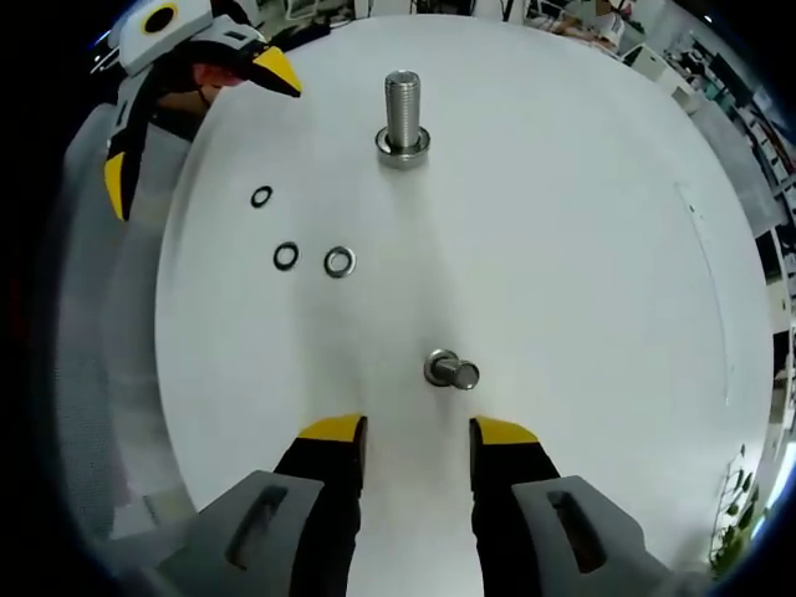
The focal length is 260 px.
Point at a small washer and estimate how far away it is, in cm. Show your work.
Pixel: (341, 251)
Edges: (323, 262), (355, 262)
Apparent span = 355 - 323 = 32 px
Physical span ~ 1.9 cm
Distance = focal length * physical span / apparent span = 260 * 1.9 / 32 = 15.4 cm
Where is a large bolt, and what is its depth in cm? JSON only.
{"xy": [402, 142], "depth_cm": 14.3}
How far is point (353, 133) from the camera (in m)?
0.173
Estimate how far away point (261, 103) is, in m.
0.192
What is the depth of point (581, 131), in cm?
18.0
